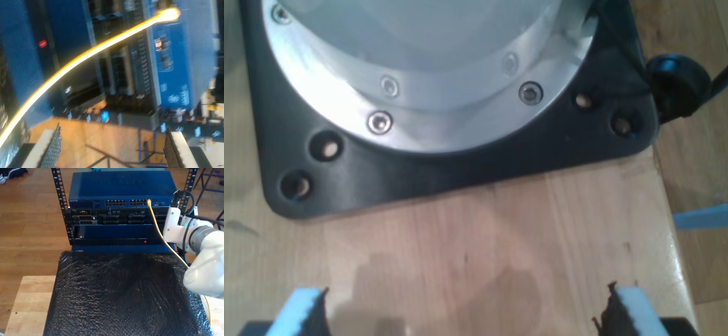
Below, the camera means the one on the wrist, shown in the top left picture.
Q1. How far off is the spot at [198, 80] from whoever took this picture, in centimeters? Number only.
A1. 29.5

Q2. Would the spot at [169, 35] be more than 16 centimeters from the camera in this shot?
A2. Yes

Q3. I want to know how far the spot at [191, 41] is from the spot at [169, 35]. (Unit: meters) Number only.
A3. 0.029

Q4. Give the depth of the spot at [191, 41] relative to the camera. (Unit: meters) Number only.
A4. 0.266

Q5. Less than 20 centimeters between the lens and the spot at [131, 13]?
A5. No

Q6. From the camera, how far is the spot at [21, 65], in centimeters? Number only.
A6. 36.2

